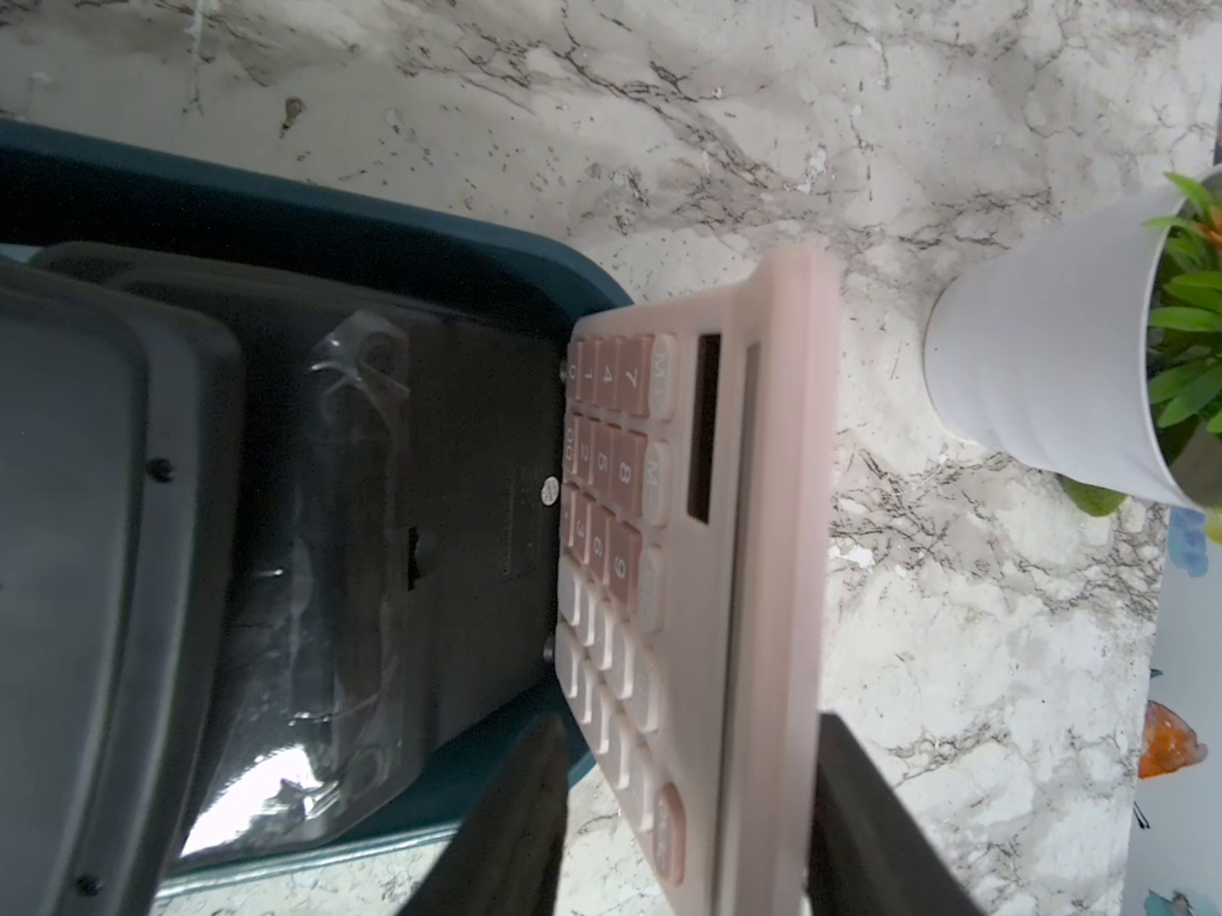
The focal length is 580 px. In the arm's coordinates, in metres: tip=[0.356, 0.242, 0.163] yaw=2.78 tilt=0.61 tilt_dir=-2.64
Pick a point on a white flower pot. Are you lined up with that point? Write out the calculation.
White flower pot: at (1035, 341)
Going straight down, the gripper lands at: (673, 755)
Error right in the picture ≈ 0.204 m
Error up in the picture ≈ 0.083 m
Picture right, in the arm's axes = (cos(yaw), sin(yaw)) = (cos(2.78), sin(2.78)) = (-0.935, 0.354)
Picture up, in the arm's axes = (-sin(yaw), cos(yaw)) = (-0.354, -0.935)
Move = error right × picture right + error up × picture up = 0.204 × (-0.935, 0.354) + 0.083 × (-0.354, -0.935) = (-0.220, -0.005) m
Target = tip + move = (0.356, 0.242) + (-0.220, -0.005) = (0.136, 0.237) m
Distance to move = √((-0.220)² + (-0.005)²) = 0.220 m
Lined up (within 0.02 m)? 0.220 ≥ 0.02, so no
